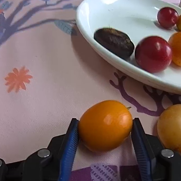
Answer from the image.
Input: To grasp the orange fruit at pixel (105, 125), what opening width is needed (millimetres)? Return JSON.
Output: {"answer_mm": 41}
